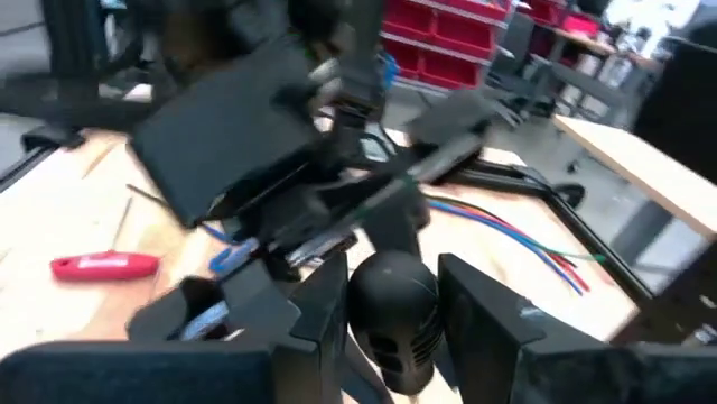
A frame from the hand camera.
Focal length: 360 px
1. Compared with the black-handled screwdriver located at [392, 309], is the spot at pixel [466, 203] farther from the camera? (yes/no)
yes
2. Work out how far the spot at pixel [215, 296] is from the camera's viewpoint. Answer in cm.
15.7 cm
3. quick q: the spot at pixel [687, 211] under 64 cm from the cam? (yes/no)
no
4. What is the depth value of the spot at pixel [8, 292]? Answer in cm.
27.3 cm
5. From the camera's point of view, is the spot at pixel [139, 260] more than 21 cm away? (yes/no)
yes
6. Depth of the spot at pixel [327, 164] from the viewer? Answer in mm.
147 mm
